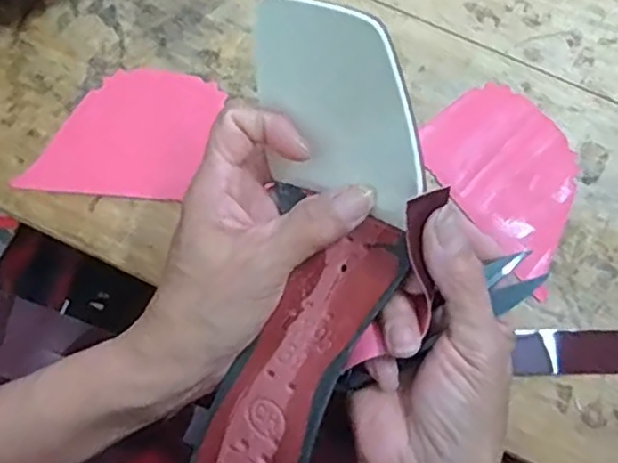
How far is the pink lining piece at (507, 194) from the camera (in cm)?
42.2
